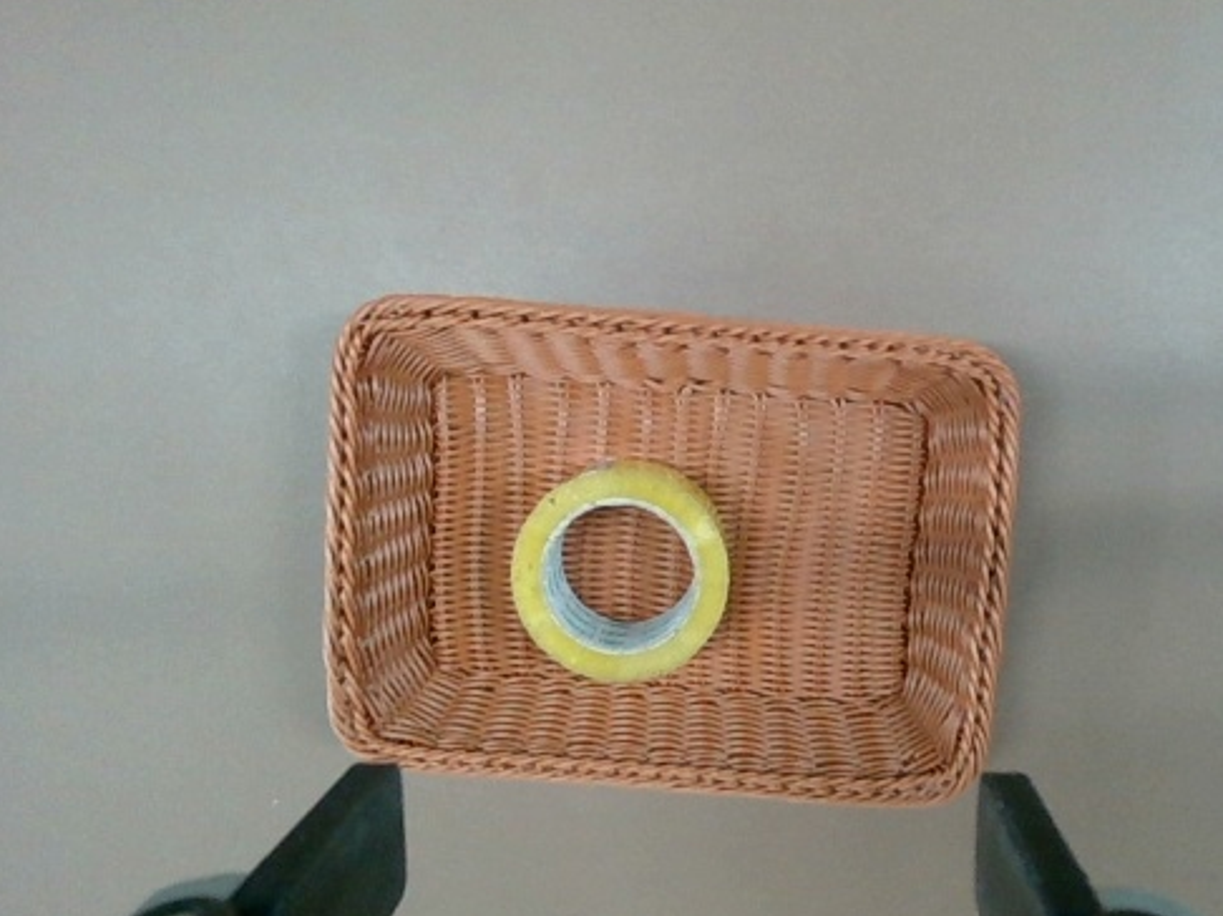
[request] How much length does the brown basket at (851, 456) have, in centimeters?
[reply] 34.5cm
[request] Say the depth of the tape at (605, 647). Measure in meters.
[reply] 0.512m
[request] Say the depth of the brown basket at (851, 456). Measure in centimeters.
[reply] 54.8cm
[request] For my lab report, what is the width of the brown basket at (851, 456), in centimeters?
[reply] 24.3cm
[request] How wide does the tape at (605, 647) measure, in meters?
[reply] 0.111m
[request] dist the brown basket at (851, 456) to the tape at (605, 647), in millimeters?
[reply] 170mm
